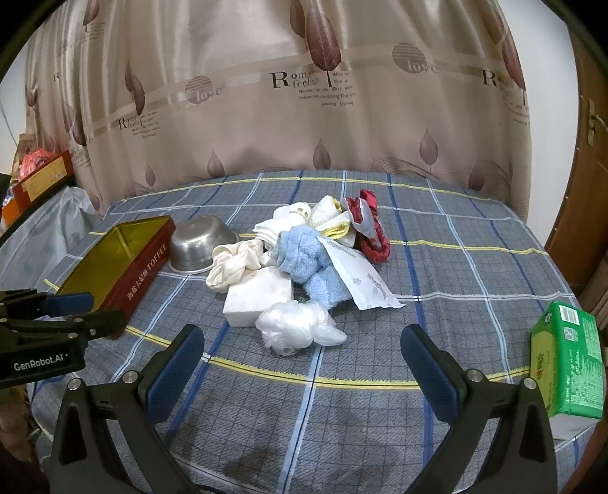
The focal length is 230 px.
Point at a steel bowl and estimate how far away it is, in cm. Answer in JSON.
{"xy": [195, 239], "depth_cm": 31.6}
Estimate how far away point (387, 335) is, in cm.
21.2
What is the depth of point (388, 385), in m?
0.170
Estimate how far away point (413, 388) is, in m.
0.163
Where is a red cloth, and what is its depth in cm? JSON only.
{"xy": [376, 251], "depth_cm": 27.2}
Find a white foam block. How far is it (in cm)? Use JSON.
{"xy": [265, 287], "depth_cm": 24.4}
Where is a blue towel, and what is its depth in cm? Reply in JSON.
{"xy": [298, 254], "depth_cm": 23.9}
